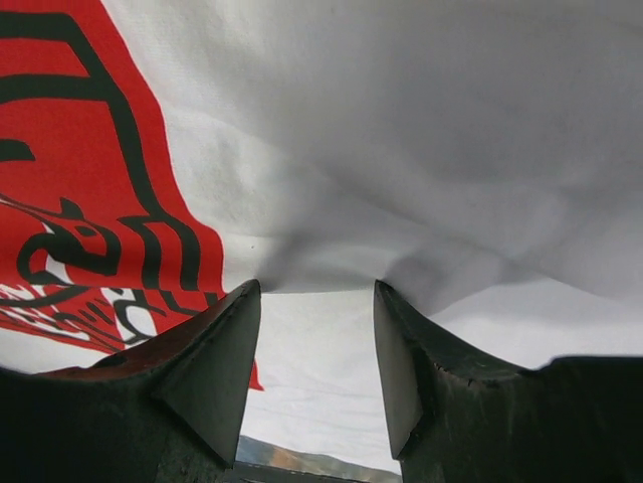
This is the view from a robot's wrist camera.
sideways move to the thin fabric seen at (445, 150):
right: 3 cm
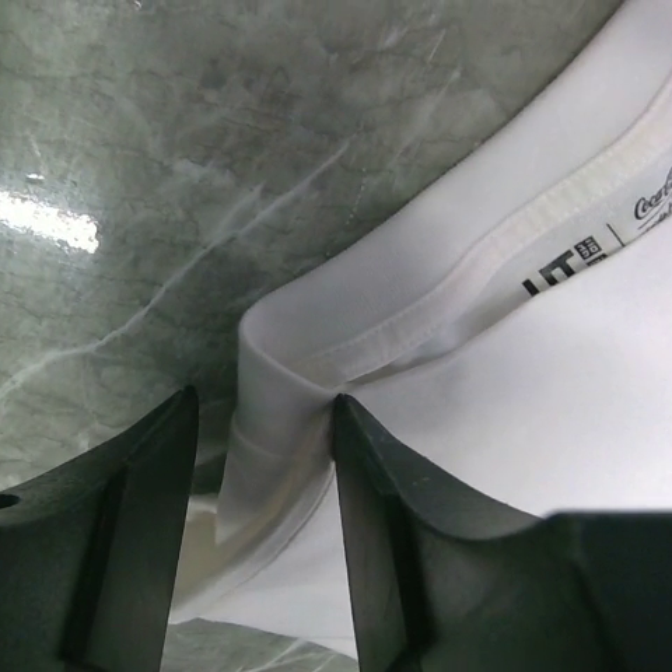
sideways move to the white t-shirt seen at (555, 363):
right: 8 cm
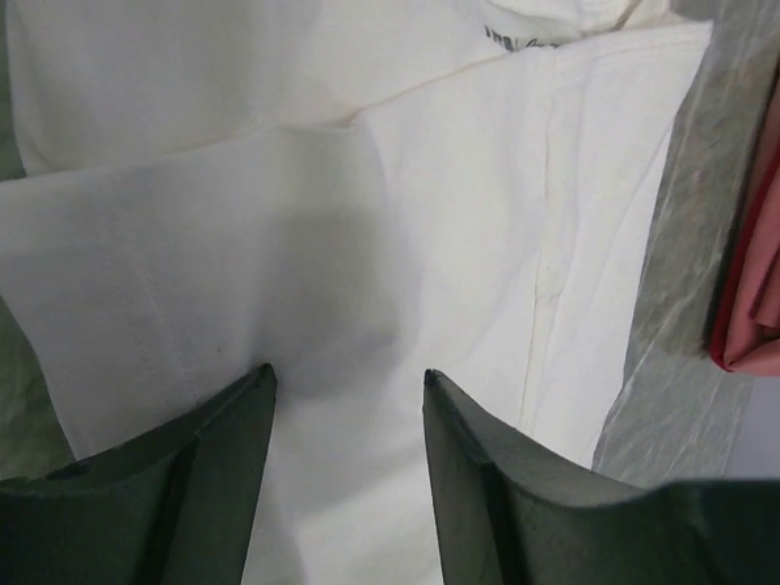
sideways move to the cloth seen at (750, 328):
right: 30 cm
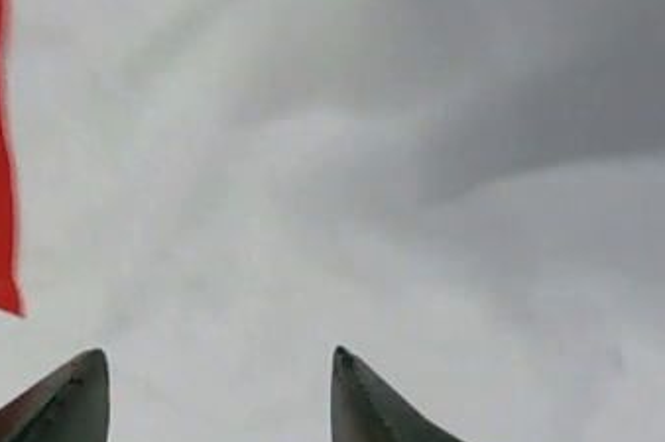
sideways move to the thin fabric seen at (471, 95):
right: 5 cm
